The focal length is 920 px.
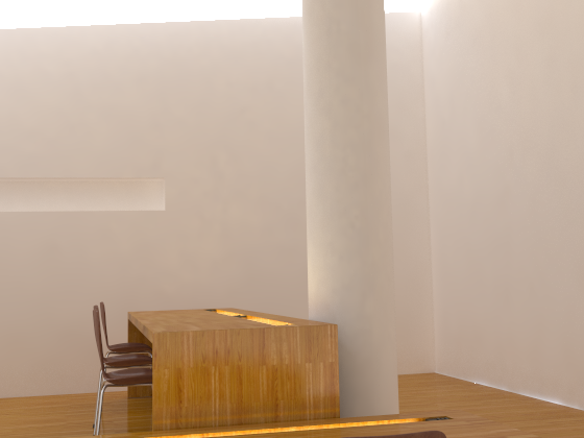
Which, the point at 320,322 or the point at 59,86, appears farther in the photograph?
the point at 59,86

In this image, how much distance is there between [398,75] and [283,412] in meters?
4.66

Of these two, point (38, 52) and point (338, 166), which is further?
point (38, 52)

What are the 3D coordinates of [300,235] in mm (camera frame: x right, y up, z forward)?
(76, -130, 7667)

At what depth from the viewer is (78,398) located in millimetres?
6901

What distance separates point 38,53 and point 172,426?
443cm

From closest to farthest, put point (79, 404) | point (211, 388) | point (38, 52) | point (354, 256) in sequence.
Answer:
point (211, 388), point (354, 256), point (79, 404), point (38, 52)

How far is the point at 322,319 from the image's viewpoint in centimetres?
445

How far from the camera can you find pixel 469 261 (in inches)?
277

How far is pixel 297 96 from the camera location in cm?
774

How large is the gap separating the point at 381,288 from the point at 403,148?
362cm

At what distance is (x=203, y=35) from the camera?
7618mm

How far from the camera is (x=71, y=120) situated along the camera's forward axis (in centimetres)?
736

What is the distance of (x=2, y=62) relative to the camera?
729cm

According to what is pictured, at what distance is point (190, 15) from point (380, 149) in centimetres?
373

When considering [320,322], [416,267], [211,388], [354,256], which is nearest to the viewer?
[211,388]

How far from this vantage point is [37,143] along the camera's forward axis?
7.30 m

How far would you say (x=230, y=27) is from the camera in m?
7.67

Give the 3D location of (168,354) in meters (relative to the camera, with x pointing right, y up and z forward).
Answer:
(-0.49, -0.53, 3.78)

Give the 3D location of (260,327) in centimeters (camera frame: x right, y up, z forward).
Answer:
(-13, -45, 387)

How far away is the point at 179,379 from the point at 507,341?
3277 millimetres

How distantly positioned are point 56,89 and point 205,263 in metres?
1.81

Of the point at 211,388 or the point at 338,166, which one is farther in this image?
the point at 338,166
